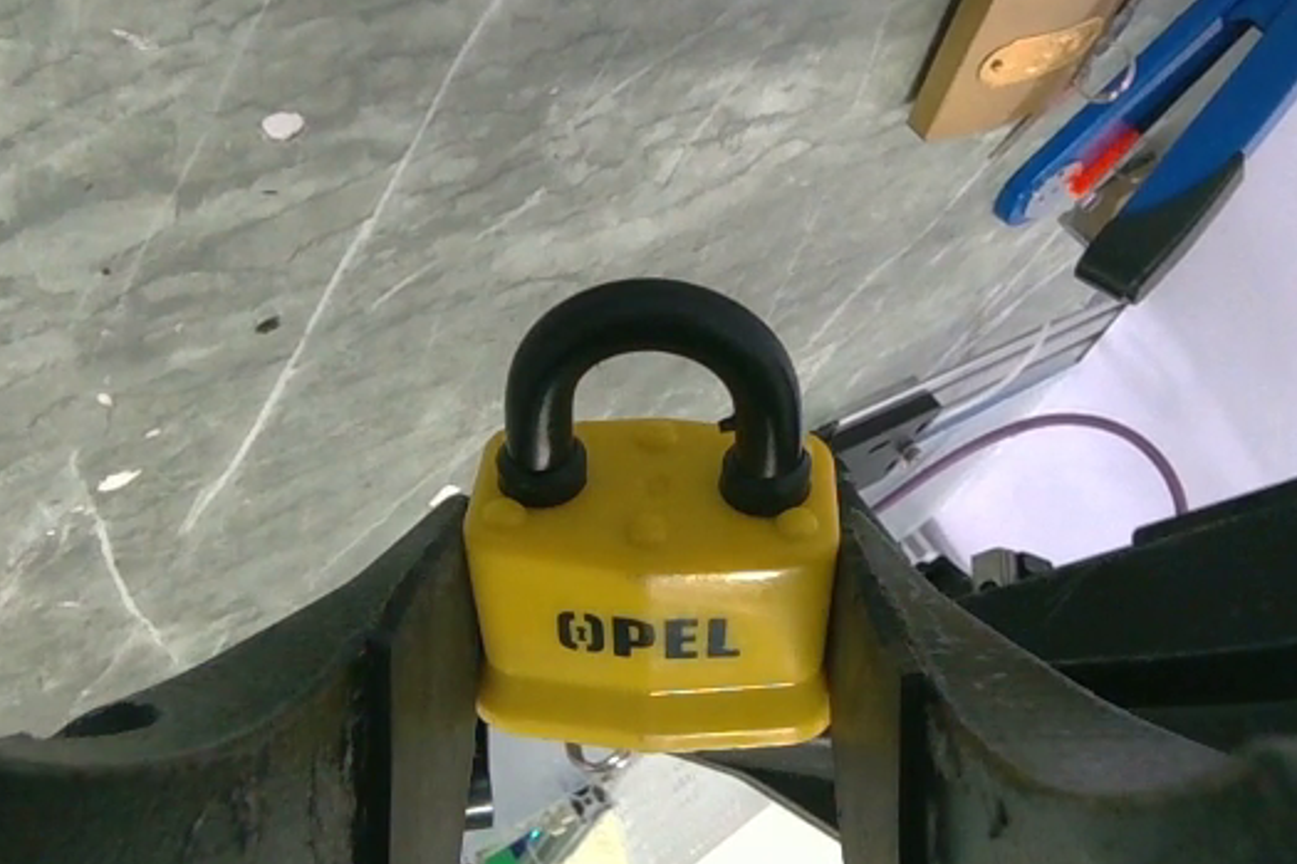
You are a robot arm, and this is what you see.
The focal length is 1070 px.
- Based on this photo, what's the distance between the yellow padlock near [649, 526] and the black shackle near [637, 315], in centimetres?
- Somewhere around 2.6 centimetres.
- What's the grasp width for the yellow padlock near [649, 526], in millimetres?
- 43 millimetres or so.
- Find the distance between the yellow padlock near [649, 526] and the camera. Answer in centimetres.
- Around 12.2 centimetres.
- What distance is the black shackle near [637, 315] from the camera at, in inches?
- The black shackle near [637, 315] sits about 4.3 inches away.
